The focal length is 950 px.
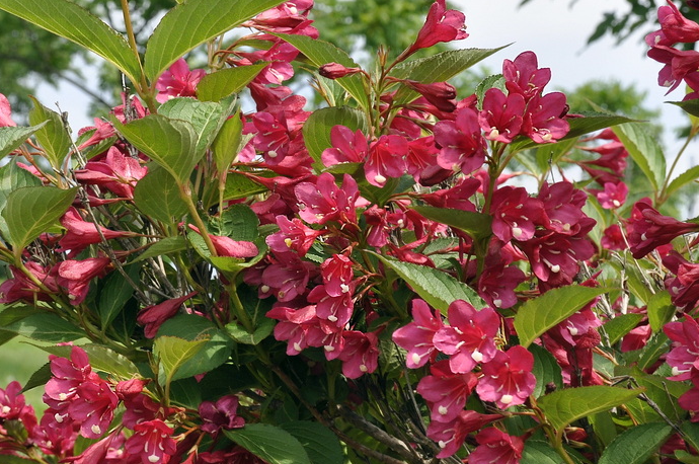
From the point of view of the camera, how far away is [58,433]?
4.82 feet

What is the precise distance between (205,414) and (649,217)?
616 mm

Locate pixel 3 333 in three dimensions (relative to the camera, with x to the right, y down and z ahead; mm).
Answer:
(-432, 127, 1170)

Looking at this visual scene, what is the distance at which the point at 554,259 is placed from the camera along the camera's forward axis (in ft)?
3.65

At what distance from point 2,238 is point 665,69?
85cm

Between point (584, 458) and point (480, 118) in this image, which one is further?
point (584, 458)

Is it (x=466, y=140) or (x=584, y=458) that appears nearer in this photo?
(x=466, y=140)

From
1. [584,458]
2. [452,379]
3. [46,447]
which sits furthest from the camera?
[46,447]

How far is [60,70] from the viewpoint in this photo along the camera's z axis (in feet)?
39.7

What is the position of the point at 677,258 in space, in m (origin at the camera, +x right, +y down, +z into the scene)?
(0.46, 0.04, 1.37)

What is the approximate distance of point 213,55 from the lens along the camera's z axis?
1240 mm

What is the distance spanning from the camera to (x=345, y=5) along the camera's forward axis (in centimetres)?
1032

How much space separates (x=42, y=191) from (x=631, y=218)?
87 centimetres

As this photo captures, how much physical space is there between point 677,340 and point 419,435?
34 centimetres

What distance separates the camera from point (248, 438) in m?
1.09

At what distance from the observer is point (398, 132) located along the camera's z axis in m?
1.25

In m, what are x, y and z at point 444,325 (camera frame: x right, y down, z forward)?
(0.10, 0.10, 1.00)

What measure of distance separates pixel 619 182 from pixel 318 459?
96 centimetres

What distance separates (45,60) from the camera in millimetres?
10818

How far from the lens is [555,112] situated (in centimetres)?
103

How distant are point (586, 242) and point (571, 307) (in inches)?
5.9

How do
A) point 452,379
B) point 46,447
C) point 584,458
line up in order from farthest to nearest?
point 46,447 → point 584,458 → point 452,379

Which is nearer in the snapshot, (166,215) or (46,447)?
(166,215)
